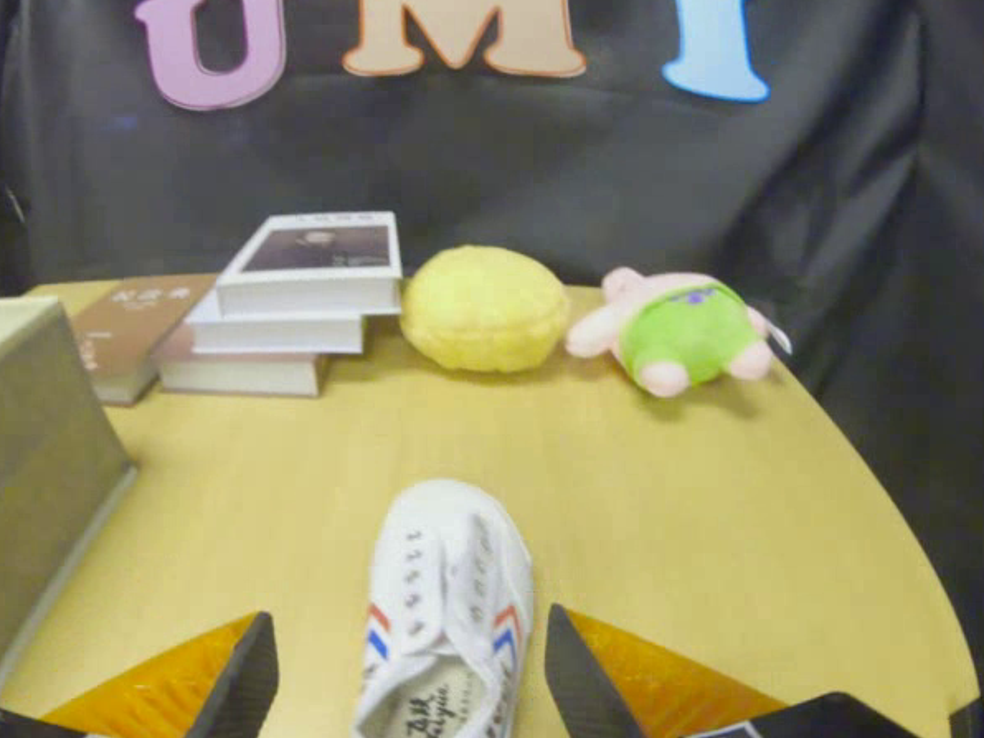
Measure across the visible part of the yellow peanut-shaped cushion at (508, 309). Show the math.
True span ~ 15.6 cm
Endpoints: (404, 304), (567, 313)
Span in pixels = sqrt((567 - 404)**2 + (313 - 304)**2) = 163 px
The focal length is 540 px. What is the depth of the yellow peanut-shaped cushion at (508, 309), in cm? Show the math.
Distance = focal length * true span / span in pixels = 540 * 15.6 / 163 = 51.7 cm
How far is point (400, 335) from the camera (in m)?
0.61
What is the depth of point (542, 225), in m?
0.79
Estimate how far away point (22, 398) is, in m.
0.26
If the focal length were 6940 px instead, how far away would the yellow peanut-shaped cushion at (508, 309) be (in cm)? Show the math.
Distance = focal length * true span / span in pixels = 6940 * 15.6 / 163 = 664.2 cm
